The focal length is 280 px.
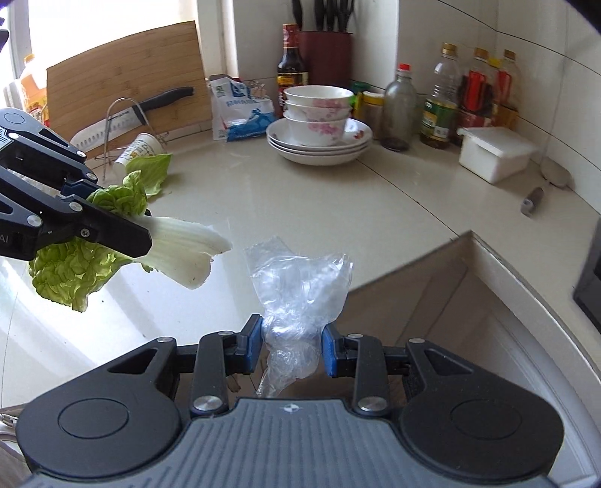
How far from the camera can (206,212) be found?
360mm

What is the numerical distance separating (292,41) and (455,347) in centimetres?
72.0

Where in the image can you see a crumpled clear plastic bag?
[301,297]

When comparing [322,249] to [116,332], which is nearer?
[116,332]

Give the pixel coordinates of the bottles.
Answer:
(440, 105)

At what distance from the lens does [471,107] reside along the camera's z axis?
1.494ft

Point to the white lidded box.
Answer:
(496,152)

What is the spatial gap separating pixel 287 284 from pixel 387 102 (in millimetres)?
473

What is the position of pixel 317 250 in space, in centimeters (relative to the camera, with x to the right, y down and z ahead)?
(2.8, -0.9, 30.2)

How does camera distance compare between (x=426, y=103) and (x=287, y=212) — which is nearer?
(x=287, y=212)

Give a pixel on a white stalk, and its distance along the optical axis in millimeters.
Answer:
(181,246), 157 millimeters

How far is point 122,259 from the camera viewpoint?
0.453ft

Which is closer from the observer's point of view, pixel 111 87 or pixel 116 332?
pixel 116 332

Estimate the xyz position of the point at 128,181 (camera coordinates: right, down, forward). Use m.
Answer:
(-0.086, -0.040, 0.126)

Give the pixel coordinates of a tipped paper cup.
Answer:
[141, 150]

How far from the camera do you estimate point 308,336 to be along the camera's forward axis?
127 mm

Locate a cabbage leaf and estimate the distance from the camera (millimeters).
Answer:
[152,171], 416 millimeters

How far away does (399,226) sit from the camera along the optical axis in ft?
1.08

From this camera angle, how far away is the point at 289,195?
0.38m

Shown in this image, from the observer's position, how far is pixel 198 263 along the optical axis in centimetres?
17.0

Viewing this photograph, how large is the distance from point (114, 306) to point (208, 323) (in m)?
0.11

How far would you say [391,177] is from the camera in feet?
1.37

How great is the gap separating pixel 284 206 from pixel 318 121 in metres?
0.15
